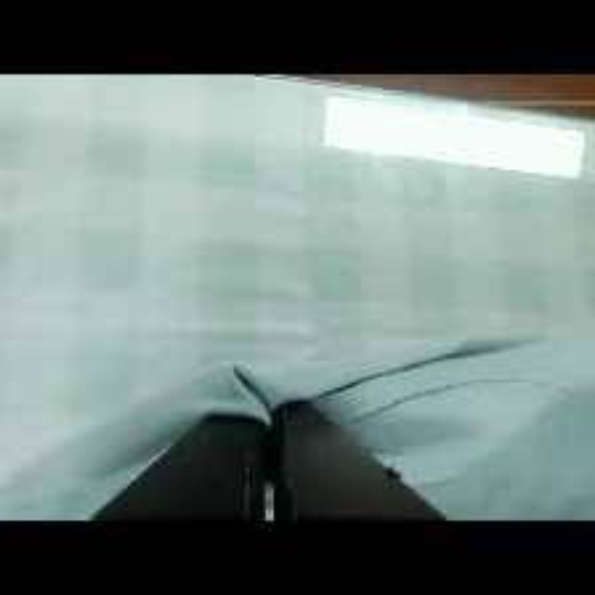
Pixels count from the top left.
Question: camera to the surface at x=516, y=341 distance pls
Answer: Approximately 464 mm

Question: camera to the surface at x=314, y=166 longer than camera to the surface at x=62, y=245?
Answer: Yes

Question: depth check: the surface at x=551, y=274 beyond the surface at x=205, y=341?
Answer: Yes

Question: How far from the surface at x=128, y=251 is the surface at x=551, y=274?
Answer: Approximately 326 mm

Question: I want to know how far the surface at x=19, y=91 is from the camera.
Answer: Approximately 420 mm

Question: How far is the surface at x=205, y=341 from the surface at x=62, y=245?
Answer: Approximately 108 mm

